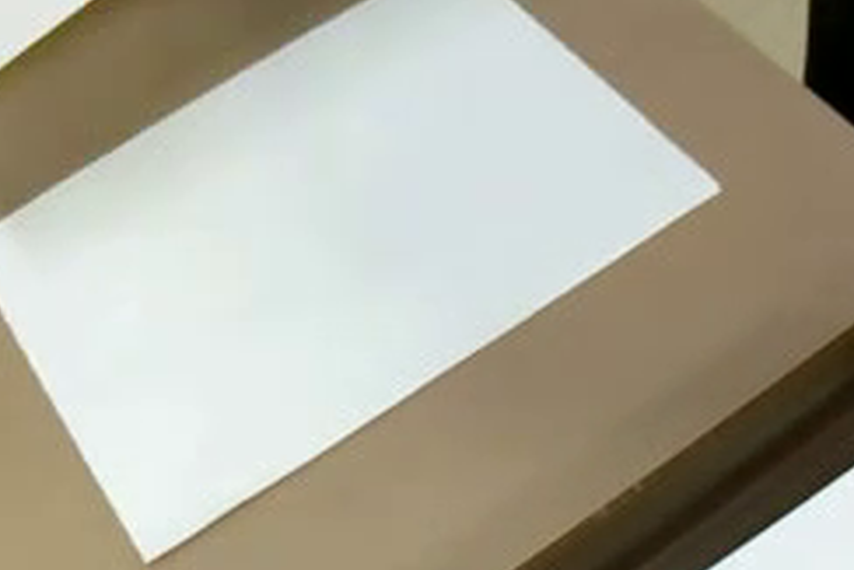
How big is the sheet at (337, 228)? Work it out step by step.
True span ≈ 29.3 cm
Endpoints: (53, 404), (589, 73)
Span in the image = √((589 - 53)² + (404 - 73)²) = 630 px
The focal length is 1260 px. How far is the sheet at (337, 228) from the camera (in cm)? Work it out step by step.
Distance = focal length × true span / span in the image = 1260 × 29.3 / 630 = 58.6 cm
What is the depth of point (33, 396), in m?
0.545
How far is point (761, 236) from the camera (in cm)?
53.3
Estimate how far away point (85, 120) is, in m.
0.624
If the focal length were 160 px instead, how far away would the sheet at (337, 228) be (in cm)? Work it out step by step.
Distance = focal length × true span / span in the image = 160 × 29.3 / 630 = 7.4 cm
